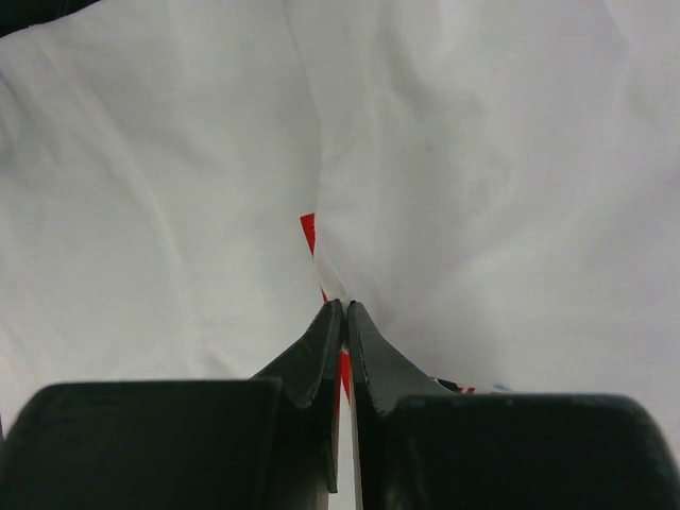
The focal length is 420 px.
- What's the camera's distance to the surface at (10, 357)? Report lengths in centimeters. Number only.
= 27.3
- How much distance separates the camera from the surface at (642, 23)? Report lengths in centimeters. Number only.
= 16.9
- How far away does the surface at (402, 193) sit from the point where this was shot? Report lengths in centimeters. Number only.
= 19.4
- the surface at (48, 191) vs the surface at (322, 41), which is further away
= surface at (48, 191)
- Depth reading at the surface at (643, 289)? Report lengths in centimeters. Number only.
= 18.0
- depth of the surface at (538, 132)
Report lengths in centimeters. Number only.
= 18.2
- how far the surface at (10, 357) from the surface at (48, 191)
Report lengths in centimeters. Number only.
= 11.6
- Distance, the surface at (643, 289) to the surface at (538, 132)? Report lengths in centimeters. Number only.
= 8.3
